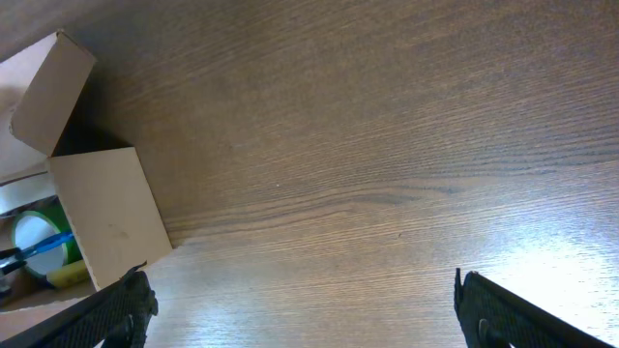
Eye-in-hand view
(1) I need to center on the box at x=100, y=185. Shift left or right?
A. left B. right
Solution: A
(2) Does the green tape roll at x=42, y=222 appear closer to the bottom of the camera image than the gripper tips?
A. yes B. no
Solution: B
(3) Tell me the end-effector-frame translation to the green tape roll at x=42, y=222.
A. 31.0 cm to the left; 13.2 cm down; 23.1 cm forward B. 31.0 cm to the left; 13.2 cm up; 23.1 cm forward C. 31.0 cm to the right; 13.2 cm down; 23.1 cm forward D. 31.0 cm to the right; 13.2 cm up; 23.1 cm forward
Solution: A
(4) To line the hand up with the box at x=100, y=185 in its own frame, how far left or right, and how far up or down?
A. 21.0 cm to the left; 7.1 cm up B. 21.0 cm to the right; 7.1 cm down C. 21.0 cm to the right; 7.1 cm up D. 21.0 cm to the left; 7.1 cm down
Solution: D
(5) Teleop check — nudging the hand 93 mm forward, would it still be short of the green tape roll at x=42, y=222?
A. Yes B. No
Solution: A
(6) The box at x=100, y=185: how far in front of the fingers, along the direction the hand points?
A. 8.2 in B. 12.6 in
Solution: A
